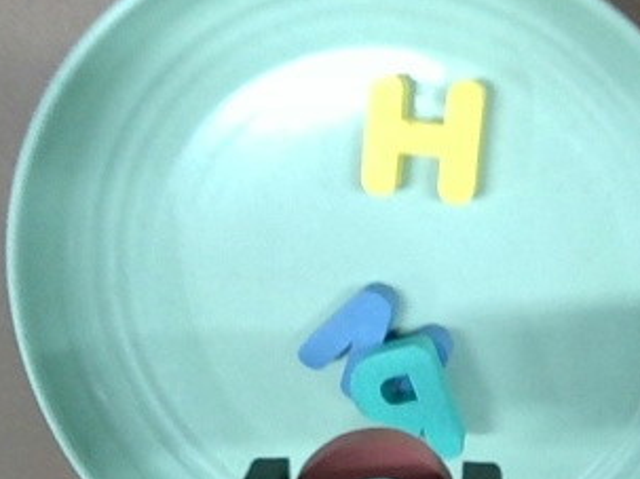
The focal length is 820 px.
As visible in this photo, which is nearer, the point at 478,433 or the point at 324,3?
the point at 324,3

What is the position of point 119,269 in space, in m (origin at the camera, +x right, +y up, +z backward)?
(-0.057, -0.008, -0.247)

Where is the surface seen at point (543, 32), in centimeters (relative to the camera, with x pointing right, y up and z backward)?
(5.3, 5.0, -18.9)

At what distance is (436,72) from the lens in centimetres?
20.8

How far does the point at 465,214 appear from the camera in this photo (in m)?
0.216

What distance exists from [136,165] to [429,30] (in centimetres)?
9.1

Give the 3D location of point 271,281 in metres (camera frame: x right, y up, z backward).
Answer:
(-0.013, -0.012, -0.240)

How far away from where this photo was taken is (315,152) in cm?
22.5

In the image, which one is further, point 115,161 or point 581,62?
point 115,161

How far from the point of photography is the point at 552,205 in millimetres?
208

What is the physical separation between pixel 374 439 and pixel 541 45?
4.03 inches

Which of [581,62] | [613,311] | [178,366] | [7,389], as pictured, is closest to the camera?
[581,62]

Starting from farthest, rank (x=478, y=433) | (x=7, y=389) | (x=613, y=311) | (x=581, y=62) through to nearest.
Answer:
(x=7, y=389) → (x=478, y=433) → (x=613, y=311) → (x=581, y=62)

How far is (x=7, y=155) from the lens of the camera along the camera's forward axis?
0.853ft

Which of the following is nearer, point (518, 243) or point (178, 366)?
point (518, 243)

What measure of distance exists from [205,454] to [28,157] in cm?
10.2

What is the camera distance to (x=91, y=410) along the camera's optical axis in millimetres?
252

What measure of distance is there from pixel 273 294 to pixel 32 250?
0.067 metres

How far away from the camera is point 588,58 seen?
18.6 centimetres

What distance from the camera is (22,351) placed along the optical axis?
0.242 metres

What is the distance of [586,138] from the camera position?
19.8cm

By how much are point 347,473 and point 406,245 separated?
0.085 metres

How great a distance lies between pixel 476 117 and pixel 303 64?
1.90 inches
